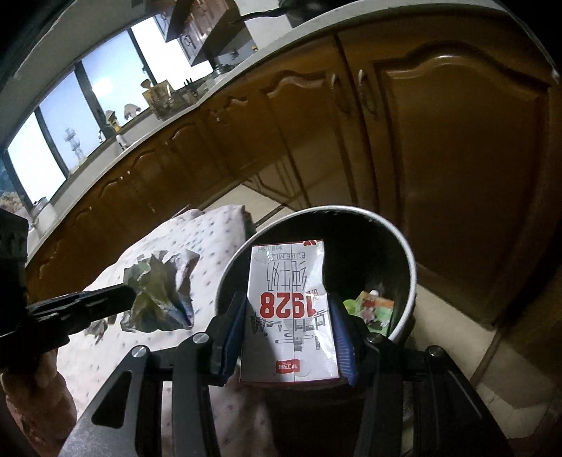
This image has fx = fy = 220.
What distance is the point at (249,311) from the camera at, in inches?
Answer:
around 4.3 inches
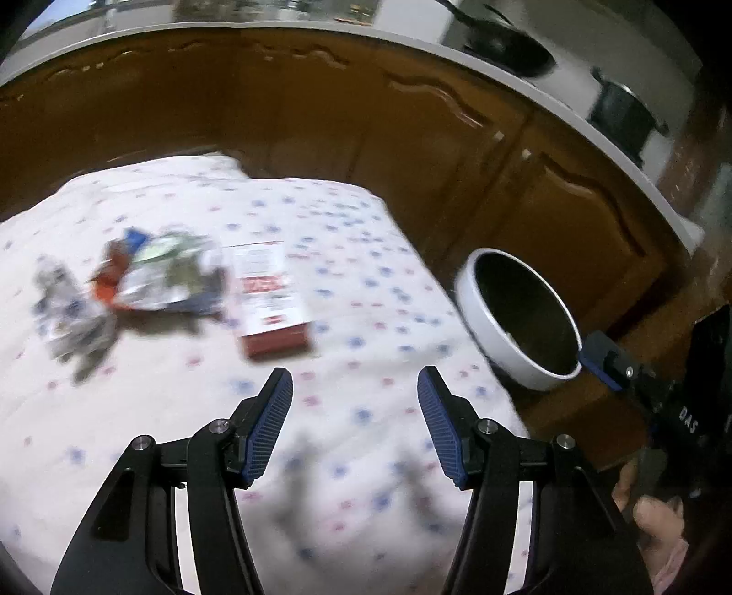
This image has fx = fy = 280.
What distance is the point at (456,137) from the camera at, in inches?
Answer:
around 21.9 inches
